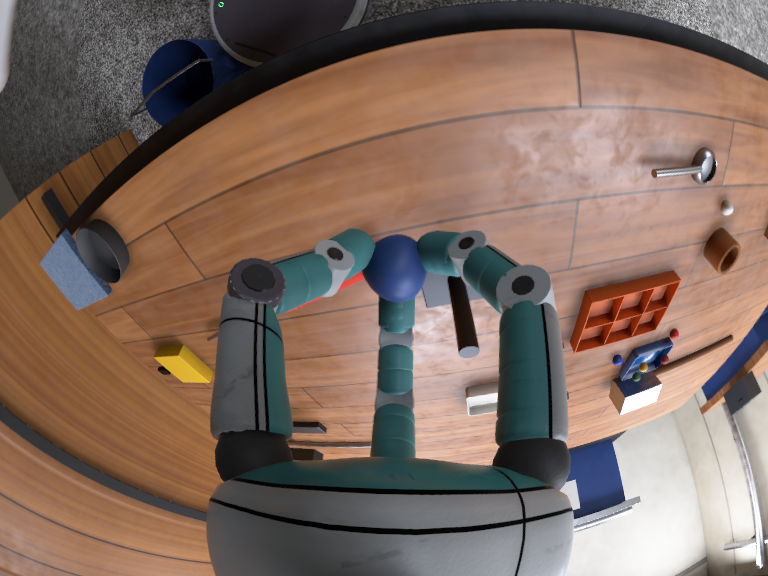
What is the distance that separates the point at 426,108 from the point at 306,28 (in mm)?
744

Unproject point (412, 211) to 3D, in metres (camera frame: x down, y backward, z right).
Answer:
(-0.091, -0.344, 0.034)

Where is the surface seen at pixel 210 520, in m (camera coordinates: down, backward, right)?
(0.039, -0.033, -0.029)

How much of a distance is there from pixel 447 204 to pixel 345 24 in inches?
29.55

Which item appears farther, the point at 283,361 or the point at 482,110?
the point at 482,110

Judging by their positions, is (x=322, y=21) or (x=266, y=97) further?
(x=322, y=21)

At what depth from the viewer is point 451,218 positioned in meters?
0.347

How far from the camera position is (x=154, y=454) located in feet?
2.949

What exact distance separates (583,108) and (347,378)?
2.065ft

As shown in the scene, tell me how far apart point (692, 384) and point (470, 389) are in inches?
48.95

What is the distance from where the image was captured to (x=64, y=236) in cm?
34.4

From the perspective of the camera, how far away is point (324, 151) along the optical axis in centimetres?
29.5

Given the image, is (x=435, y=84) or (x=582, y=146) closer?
(x=435, y=84)

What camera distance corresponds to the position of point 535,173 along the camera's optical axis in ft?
0.972

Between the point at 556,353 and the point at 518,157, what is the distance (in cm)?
30.2

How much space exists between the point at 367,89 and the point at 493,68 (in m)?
0.128

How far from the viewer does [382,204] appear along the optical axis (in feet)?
1.111

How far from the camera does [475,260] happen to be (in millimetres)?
85

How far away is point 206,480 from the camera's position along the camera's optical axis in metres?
1.128

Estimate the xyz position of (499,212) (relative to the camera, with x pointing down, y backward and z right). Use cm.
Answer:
(-9.2, -33.6, 14.1)

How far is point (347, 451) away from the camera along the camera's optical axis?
3.477 ft

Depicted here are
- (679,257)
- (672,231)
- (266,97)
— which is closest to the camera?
(266,97)

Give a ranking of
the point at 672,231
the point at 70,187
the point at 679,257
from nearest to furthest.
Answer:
the point at 672,231 < the point at 679,257 < the point at 70,187
